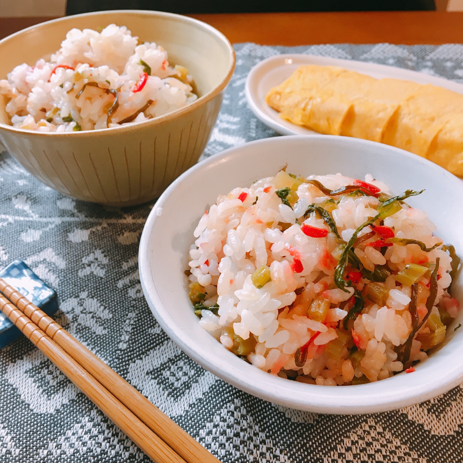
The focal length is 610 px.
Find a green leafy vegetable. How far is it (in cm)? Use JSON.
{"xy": [426, 316], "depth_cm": 21.0}
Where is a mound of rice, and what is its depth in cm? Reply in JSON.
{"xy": [322, 277], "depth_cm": 21.7}
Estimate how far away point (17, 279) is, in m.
0.260
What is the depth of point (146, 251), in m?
0.222
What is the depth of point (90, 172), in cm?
26.7
